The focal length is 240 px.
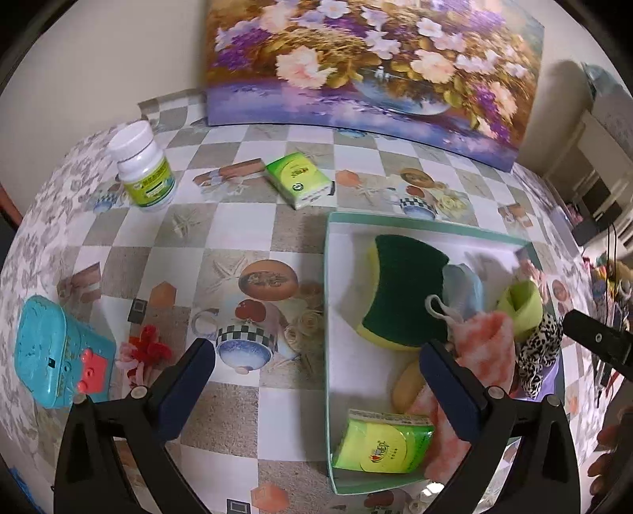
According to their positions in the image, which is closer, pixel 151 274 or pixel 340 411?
pixel 340 411

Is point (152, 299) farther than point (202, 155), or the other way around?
point (202, 155)

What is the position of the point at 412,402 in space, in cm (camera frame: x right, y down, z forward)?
(7.4, 10.0, 15.6)

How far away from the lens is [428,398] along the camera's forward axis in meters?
0.148

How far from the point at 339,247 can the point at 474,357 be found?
6.07 inches

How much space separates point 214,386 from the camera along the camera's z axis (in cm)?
16.9

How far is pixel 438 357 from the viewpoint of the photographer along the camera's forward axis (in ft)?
0.285

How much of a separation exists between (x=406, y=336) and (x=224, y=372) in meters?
0.145

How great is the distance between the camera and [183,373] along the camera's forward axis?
7.4cm

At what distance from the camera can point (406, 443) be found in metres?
0.126

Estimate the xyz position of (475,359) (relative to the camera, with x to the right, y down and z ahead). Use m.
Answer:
(0.107, 0.058, 0.128)

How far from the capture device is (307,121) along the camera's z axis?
33.0 cm

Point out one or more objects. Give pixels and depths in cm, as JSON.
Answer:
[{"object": "table", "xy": [299, 180], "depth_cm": 24.2}, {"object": "white bottle", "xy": [143, 170], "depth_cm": 18.6}, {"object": "box", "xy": [381, 445], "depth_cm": 12.7}]

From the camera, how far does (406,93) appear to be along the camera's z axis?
0.286 m

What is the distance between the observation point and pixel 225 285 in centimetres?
20.9

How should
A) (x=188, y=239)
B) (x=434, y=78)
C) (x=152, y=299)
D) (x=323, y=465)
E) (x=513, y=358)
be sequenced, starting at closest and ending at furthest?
1. (x=513, y=358)
2. (x=323, y=465)
3. (x=152, y=299)
4. (x=188, y=239)
5. (x=434, y=78)

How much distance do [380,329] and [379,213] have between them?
14.5 cm

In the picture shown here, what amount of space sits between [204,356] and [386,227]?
0.199 m
